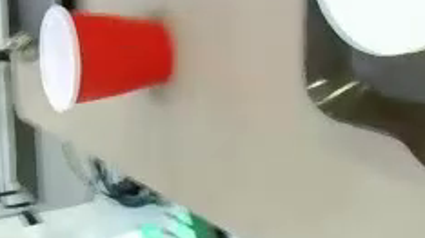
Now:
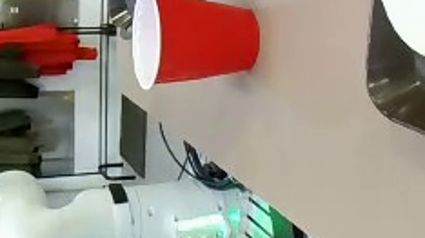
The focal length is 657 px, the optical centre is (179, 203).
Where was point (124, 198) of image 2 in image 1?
[38, 224]
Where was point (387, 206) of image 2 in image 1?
[332, 206]
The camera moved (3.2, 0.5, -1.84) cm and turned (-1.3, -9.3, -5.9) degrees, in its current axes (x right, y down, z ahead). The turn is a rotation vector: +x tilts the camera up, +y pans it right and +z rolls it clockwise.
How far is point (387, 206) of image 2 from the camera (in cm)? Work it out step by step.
In image 1: (332, 206)
Lens distortion: too large to triangulate
Estimated depth ≈ 45.3 cm
